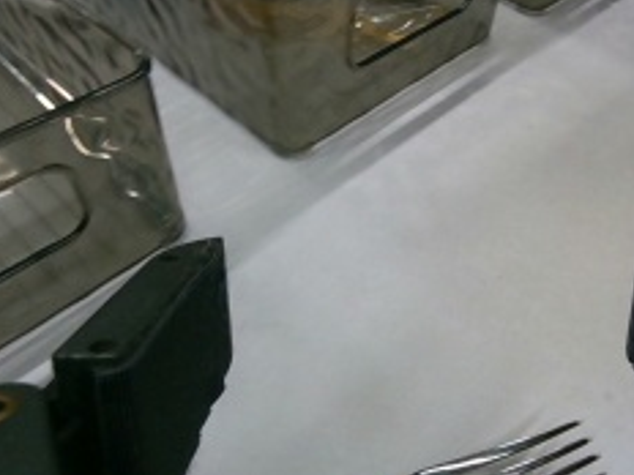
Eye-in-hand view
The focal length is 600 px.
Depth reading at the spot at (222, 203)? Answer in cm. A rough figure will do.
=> 25 centimetres
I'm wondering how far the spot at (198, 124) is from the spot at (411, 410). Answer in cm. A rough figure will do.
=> 16 centimetres
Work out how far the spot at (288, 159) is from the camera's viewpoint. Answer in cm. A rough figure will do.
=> 26 centimetres
